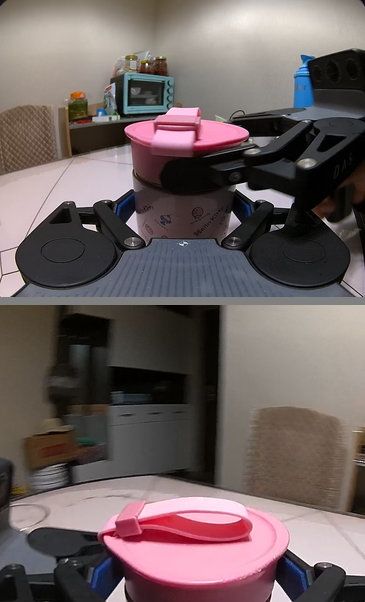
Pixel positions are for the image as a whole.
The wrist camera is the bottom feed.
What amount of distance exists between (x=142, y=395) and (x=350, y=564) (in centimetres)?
276.4

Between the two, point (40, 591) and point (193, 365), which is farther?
point (193, 365)

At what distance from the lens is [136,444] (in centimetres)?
262.6

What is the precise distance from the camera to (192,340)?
3075 mm

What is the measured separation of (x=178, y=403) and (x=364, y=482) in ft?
8.043

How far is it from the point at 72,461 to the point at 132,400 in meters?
0.921

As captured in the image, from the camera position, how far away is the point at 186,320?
2.930m

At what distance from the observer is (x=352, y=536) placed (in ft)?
1.296

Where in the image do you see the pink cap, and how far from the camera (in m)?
[198,569], 0.105 m

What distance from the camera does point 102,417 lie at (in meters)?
2.383

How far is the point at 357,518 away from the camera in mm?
467

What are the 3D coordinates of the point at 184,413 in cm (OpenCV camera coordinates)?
(1.5, -44.5, 314.5)

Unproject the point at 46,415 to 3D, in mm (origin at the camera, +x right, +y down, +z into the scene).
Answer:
(-1171, -347, 2215)

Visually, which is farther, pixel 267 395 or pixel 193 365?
pixel 193 365

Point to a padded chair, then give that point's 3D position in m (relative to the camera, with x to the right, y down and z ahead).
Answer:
[295, 452], at (0.476, -0.010, 1.117)

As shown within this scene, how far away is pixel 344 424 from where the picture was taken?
1014mm

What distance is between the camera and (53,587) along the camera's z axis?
0.088m

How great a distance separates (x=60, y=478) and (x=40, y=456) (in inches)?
9.83

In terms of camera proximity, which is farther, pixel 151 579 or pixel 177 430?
pixel 177 430
